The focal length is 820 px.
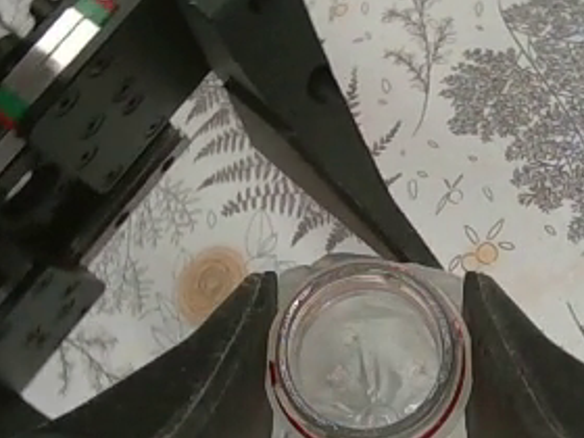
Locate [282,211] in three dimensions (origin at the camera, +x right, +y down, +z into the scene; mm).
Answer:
(-4, -4, 399)

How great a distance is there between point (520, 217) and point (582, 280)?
1.53 inches

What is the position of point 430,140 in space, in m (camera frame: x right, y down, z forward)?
(0.065, -0.037, 0.377)

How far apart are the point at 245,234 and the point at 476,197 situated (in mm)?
115

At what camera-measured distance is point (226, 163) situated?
16.78 inches

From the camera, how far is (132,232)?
437 mm

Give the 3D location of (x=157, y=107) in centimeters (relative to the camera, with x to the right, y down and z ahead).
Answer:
(-2.8, -2.4, 17.6)

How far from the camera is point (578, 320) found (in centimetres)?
31.7

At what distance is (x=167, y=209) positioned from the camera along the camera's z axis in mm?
433

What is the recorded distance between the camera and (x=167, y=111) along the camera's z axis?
18.0 cm

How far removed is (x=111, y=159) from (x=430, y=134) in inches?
8.99

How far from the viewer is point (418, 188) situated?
1.217ft

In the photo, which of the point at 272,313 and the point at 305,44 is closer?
the point at 272,313

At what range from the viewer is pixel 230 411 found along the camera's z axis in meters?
0.10

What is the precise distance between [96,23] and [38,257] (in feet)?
0.18

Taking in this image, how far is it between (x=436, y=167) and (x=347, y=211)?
0.561 ft

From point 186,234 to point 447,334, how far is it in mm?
287

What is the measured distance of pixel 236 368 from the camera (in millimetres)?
101

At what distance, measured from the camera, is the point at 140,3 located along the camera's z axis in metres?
0.15
